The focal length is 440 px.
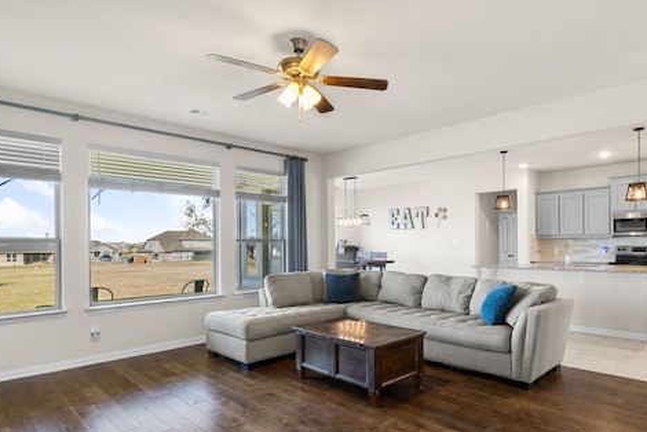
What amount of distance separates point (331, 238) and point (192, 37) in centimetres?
424

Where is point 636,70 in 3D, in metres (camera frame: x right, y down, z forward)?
(2.67, -1.23, 3.56)

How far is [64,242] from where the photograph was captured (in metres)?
4.72

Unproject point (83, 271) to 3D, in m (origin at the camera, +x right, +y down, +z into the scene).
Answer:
(-2.49, 0.60, 4.80)

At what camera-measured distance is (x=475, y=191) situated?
8.85m

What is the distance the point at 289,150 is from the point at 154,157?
2.00 metres

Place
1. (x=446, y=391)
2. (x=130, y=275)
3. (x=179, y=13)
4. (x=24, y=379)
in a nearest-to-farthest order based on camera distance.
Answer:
(x=179, y=13)
(x=446, y=391)
(x=24, y=379)
(x=130, y=275)

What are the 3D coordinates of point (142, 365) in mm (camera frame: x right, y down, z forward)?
(-1866, 1567, 4646)

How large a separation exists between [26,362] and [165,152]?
2617 mm

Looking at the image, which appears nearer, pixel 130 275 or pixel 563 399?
pixel 563 399

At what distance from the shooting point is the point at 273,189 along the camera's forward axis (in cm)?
662

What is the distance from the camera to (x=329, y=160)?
23.3ft

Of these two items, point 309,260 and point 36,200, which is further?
point 309,260

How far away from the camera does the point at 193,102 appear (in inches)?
186

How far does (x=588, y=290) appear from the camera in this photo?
5414 millimetres

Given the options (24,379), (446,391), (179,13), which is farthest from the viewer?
(24,379)

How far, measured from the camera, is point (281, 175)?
21.6 feet

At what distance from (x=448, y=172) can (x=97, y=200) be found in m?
6.17

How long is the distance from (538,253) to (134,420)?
24.8 feet

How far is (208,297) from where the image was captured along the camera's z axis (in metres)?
5.72

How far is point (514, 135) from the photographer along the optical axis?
184 inches

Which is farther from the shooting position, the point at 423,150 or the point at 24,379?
the point at 423,150

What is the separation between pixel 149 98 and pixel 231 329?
2.46 meters
